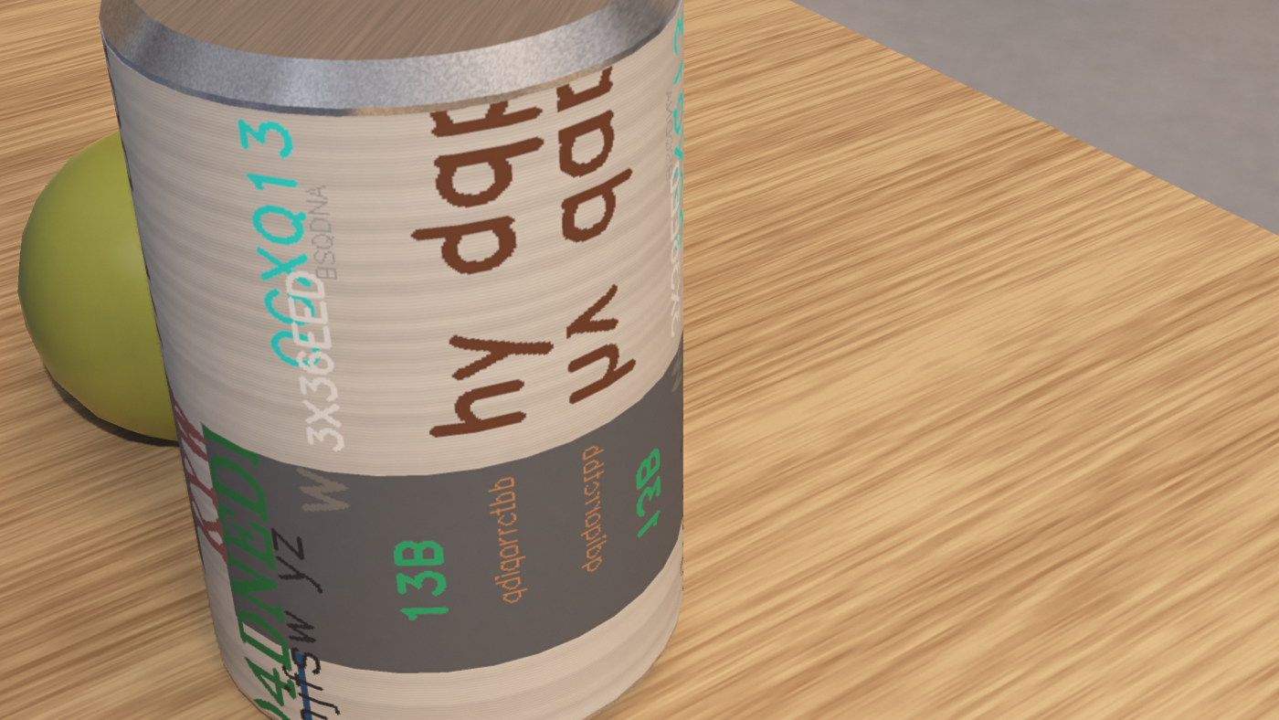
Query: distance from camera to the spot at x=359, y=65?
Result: 20.2 cm.
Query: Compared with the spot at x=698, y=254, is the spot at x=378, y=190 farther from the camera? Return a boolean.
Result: False
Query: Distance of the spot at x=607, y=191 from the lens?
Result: 22.0 cm.
